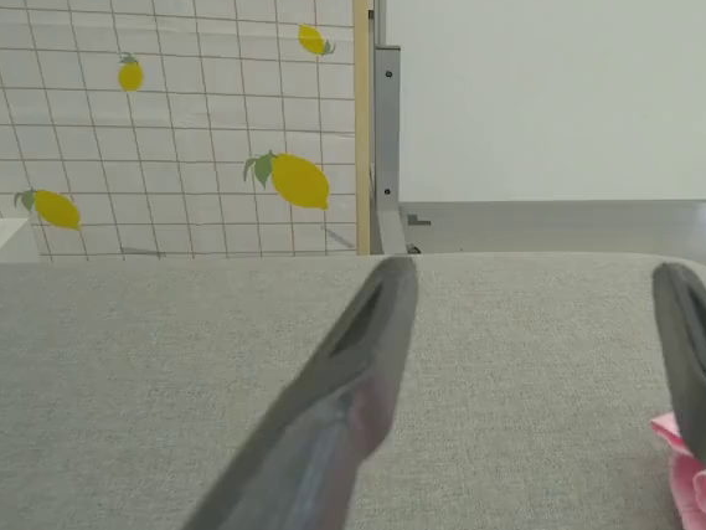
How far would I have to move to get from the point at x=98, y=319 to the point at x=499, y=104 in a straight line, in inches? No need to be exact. It's about 33 inches.
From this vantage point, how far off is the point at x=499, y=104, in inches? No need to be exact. That's 42 inches.
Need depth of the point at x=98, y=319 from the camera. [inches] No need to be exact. Its depth is about 16 inches.
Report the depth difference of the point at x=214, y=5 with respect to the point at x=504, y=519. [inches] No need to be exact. The point at x=214, y=5 sits 22 inches further back.
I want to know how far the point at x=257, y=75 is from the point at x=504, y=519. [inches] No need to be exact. Straight line: 29 inches.
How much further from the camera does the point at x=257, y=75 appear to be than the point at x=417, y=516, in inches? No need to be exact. Around 24 inches, I think.
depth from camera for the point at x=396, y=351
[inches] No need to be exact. 4 inches.
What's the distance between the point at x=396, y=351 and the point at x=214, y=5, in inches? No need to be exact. approx 33 inches
